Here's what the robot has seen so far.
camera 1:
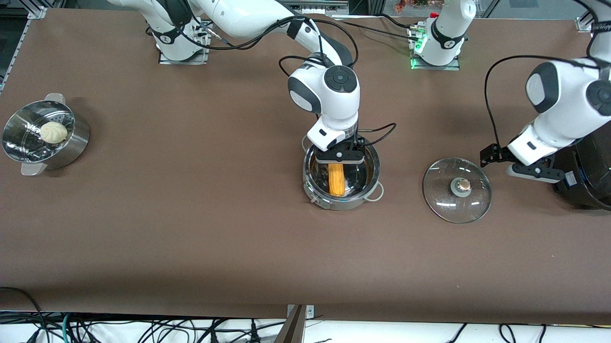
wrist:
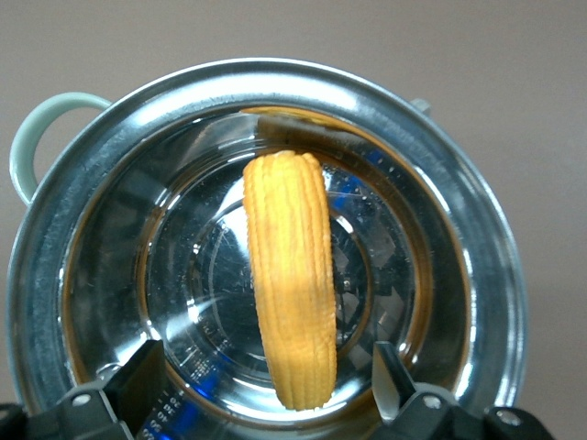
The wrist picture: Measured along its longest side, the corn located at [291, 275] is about 14.7 cm.
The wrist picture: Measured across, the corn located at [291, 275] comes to 4.3 cm.
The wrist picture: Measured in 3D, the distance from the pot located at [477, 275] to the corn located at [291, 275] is 8.8 cm.
